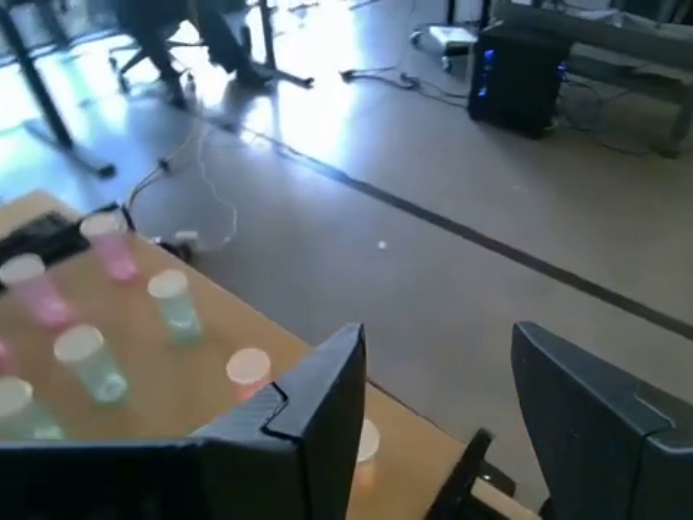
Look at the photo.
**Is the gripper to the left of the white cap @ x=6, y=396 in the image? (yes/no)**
no

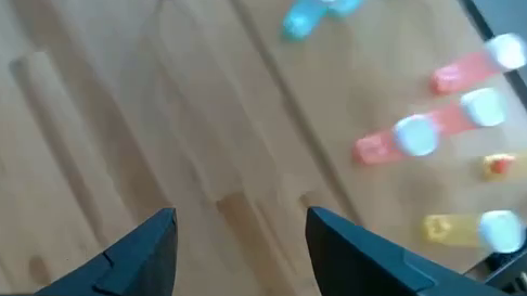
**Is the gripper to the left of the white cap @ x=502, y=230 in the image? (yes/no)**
yes

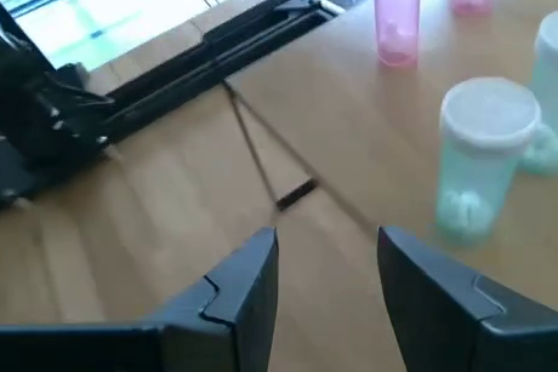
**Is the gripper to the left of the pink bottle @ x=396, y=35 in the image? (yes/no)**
yes

